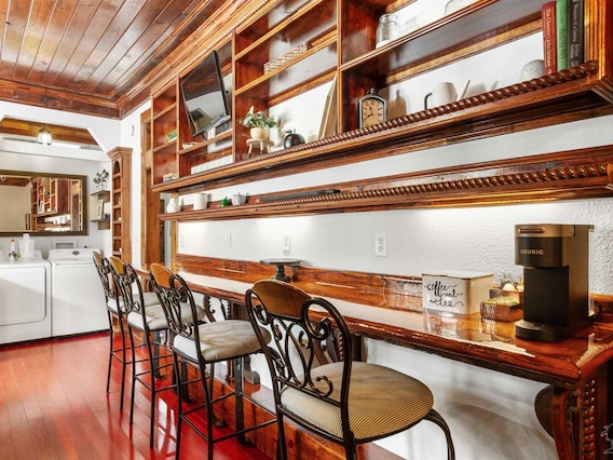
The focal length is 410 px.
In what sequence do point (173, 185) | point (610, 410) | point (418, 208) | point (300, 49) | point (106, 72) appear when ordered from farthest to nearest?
point (106, 72), point (173, 185), point (300, 49), point (418, 208), point (610, 410)

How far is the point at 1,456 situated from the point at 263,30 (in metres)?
2.91

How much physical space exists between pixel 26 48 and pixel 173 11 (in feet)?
5.11

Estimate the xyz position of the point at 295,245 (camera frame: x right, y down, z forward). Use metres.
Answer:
(-0.07, 0.10, 2.55)

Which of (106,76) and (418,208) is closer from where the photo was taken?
(418,208)

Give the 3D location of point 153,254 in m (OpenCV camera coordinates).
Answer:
(-1.66, 0.26, 4.51)

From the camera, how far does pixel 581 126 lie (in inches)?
52.3

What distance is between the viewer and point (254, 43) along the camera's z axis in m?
2.58

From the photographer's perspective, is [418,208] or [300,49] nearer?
[418,208]

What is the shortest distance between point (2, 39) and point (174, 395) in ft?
10.4

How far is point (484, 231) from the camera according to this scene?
157 cm

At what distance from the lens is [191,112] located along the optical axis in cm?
327

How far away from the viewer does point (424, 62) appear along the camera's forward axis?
182 centimetres

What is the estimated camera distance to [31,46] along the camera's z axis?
357 centimetres

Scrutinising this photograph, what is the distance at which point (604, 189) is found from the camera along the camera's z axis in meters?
1.18

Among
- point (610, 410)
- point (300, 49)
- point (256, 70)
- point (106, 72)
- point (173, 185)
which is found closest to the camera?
point (610, 410)

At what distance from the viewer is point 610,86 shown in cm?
114

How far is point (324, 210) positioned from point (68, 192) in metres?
4.72

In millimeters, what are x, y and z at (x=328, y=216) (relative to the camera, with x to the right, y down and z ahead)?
(125, -76, 2308)

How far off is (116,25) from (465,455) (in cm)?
358

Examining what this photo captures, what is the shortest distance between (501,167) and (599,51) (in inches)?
19.5

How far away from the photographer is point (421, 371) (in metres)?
1.75

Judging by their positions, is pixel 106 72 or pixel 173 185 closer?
pixel 173 185
